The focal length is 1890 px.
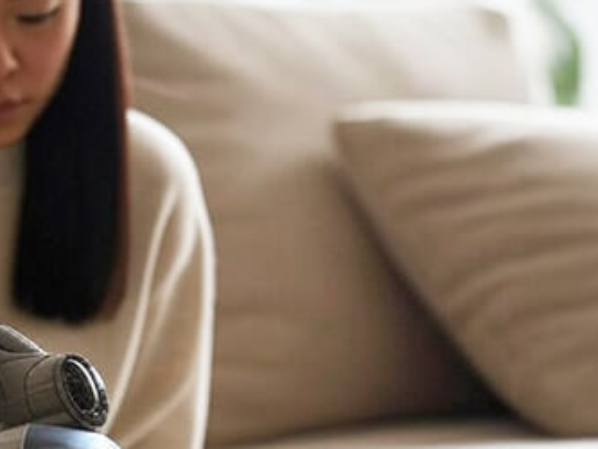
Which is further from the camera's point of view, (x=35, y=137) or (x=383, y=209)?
(x=383, y=209)

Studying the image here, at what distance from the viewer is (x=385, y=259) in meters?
1.68

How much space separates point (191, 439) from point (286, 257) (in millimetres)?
269

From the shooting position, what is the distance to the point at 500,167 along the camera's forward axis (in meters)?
1.66

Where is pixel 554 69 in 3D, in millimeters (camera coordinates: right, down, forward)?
(339, -206, 2541)

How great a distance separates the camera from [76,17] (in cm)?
131

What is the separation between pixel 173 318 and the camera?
4.69ft

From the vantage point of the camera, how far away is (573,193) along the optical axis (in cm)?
164

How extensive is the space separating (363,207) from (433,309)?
11cm

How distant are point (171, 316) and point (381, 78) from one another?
44 cm

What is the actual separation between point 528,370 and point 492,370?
4cm

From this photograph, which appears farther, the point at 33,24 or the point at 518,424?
the point at 518,424

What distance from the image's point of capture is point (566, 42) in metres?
2.53

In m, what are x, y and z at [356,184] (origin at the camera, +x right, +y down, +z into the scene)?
(0.05, -0.04, 1.66)

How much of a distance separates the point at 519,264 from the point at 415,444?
214mm

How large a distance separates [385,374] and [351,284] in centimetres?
8

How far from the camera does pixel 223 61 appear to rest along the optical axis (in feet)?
5.50

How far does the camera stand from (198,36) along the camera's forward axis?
1.68 meters

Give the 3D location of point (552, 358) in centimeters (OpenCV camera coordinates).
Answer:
(21, 11, 156)

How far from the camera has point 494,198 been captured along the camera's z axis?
1644mm

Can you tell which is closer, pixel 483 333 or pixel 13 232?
pixel 13 232
